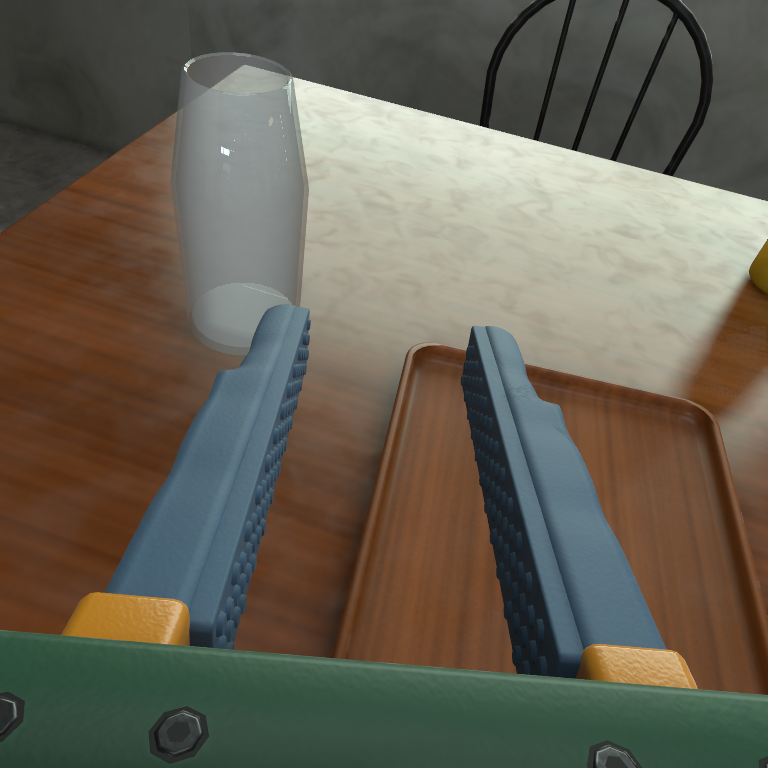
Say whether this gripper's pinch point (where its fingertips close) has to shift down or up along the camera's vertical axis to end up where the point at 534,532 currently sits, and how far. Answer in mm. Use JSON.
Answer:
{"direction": "down", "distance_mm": 32}

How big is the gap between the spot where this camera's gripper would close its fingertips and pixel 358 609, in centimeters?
19.8

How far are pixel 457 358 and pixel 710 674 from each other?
0.24 metres

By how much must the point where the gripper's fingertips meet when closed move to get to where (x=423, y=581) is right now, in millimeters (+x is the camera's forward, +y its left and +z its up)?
(173, -20, -115)

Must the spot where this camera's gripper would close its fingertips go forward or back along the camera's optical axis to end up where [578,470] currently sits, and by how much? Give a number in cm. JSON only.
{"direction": "back", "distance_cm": 5.7}

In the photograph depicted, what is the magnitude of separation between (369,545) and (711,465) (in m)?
0.24

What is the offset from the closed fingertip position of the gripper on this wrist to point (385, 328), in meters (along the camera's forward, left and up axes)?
(0.323, 0.000, 0.032)

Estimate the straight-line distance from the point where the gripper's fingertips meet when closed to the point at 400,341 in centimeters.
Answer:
31.6

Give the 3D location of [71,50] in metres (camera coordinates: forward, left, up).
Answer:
(1.847, 0.897, 0.957)

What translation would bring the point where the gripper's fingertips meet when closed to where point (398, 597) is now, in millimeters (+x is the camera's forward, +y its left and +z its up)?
(165, -7, -120)

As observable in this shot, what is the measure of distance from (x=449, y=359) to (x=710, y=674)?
24.4 cm

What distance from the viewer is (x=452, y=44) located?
1.54 meters

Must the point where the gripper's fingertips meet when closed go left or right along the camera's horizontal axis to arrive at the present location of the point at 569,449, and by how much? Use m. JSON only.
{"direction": "right", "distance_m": 0.033}

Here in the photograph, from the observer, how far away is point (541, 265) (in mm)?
581

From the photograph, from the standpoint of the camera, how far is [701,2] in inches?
52.99

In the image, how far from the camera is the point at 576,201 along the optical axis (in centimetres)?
67.6

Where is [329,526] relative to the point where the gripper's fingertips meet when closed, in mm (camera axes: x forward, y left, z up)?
(196, 32, -91)

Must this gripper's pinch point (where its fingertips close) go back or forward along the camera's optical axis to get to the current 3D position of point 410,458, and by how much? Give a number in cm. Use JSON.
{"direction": "forward", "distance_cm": 23.0}

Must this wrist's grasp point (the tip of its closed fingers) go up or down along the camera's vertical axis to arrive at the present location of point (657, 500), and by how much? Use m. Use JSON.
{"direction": "down", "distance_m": 0.083}

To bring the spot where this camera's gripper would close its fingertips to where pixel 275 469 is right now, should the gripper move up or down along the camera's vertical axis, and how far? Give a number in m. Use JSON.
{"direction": "down", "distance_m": 0.026}
